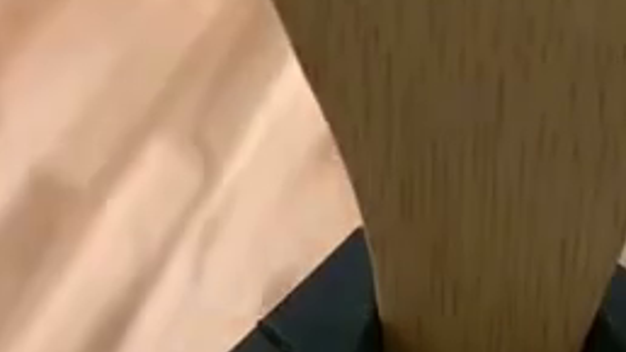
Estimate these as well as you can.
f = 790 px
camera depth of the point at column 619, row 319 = 7.5 cm
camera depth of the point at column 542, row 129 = 6.3 cm
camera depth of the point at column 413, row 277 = 7.2 cm
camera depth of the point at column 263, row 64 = 50.2 cm
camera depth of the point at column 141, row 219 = 44.4 cm
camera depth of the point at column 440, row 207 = 6.8 cm
